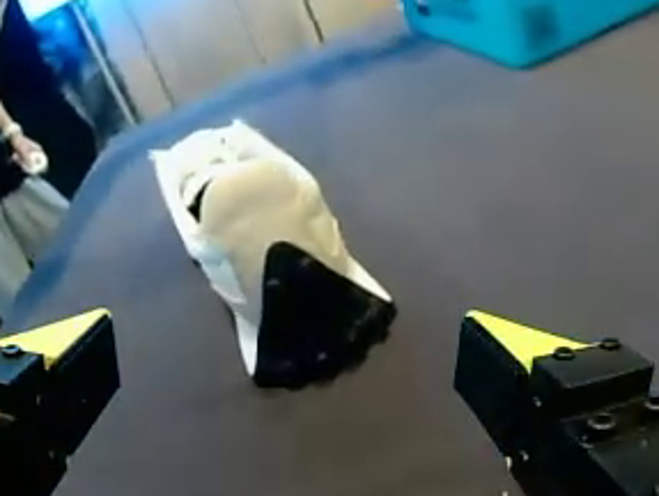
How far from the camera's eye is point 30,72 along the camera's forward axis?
173.1 cm

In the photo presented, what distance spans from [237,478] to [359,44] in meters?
0.788

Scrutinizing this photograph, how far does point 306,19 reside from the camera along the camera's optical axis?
1963 millimetres

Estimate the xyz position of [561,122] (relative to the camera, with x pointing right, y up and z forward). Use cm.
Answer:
(20.5, 9.9, 37.8)

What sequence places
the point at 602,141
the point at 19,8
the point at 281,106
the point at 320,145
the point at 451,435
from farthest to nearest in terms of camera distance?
the point at 19,8 → the point at 281,106 → the point at 320,145 → the point at 602,141 → the point at 451,435

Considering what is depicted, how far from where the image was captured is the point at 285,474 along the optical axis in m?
0.224

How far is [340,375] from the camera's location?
0.266 meters

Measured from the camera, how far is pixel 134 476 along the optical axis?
0.244 m

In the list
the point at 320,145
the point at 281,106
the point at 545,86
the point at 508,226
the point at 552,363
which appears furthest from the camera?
the point at 281,106

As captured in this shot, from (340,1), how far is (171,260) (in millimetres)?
1878

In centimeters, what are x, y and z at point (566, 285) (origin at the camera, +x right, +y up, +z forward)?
(13.3, -2.7, 25.1)

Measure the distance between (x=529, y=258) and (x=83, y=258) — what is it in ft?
1.515

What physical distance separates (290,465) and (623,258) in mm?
211

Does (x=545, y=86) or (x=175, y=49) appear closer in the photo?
(x=545, y=86)

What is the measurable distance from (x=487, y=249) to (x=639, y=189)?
0.377 feet

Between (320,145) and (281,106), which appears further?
(281,106)

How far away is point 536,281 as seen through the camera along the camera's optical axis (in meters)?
0.264

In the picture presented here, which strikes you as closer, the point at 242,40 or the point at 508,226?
the point at 508,226

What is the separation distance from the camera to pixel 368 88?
0.623 meters

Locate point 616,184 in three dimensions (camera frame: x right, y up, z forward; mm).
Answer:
(199, 33, 291)

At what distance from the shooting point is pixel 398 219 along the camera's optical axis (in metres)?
0.364

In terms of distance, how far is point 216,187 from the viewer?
22.9 cm

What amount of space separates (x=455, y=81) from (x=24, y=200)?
44.27 inches
